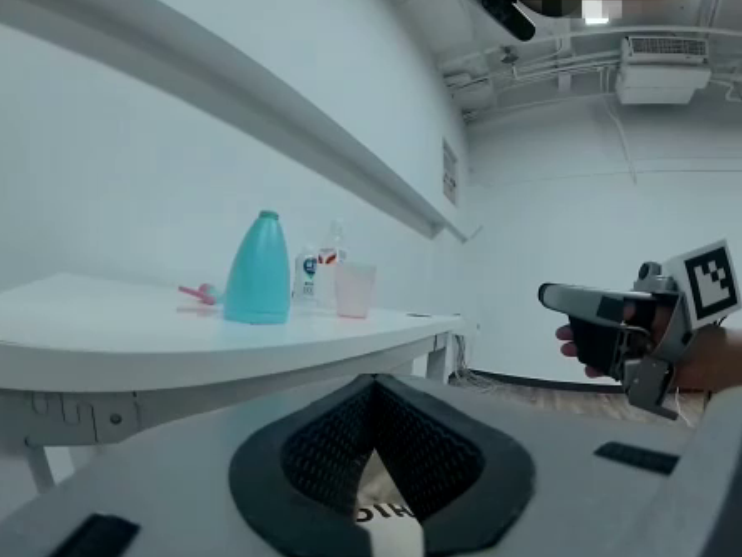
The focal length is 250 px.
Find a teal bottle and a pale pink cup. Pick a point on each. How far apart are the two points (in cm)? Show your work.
Teal bottle: pixel (257, 272), depth ≈ 28.0 cm
Pale pink cup: pixel (355, 292), depth ≈ 44.4 cm
Offset in the image plane ≈ 11.7 cm
Depth offset = 44.4 − 28.0 = 16.4 cm
Straight-line distance = √(offset in the image plane² + depth offset²) = √(11.7² + 16.4²) = 20.1 cm
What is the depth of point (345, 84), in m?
1.039
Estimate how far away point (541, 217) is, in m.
2.339
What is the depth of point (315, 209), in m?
1.111
